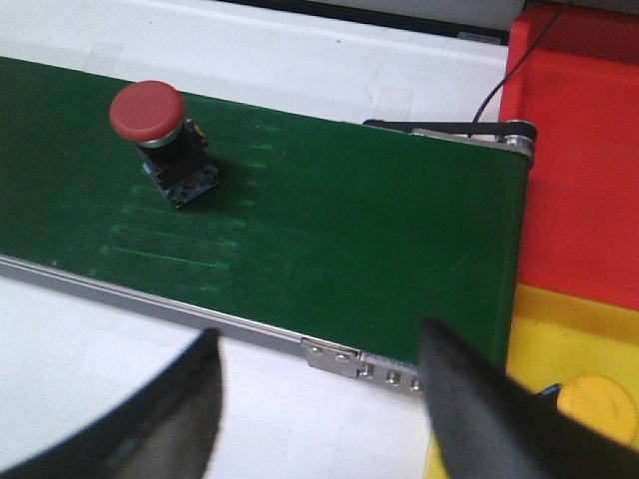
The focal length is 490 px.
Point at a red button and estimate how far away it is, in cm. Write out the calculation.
Position in the image: (147, 109)
Edges: (110, 111), (183, 111)
Apparent size = 183 - 110 = 73 px
Real size: about 3.6 cm
Depth = focal length * real size / apparent size = 490 * 3.6 / 73 = 24.2 cm
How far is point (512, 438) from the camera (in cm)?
6.8
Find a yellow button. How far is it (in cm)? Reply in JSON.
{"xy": [591, 399], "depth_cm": 24.5}
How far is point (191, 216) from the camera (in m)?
0.310
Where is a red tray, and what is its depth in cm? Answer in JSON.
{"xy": [575, 87], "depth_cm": 42.2}
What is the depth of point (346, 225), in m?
0.302
